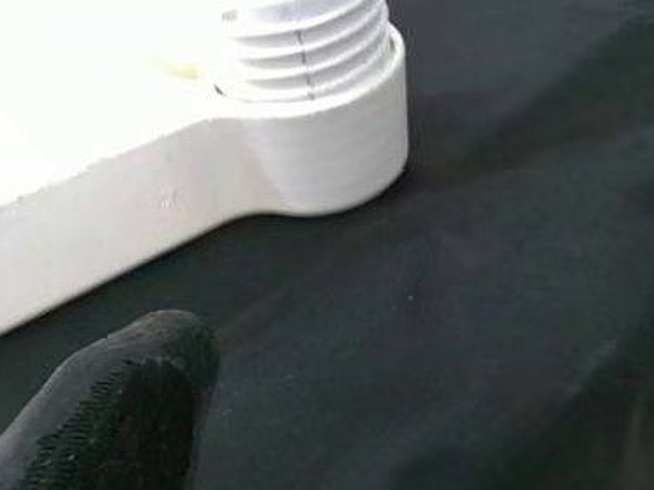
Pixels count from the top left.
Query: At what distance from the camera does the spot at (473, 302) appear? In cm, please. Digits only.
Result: 21.2
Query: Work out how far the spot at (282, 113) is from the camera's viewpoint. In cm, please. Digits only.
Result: 21.9
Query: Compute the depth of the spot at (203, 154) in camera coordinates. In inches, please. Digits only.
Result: 9.1
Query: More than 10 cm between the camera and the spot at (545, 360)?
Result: yep
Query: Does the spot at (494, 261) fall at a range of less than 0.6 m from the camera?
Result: yep
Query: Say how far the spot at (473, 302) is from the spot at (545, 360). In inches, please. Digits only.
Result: 1.1
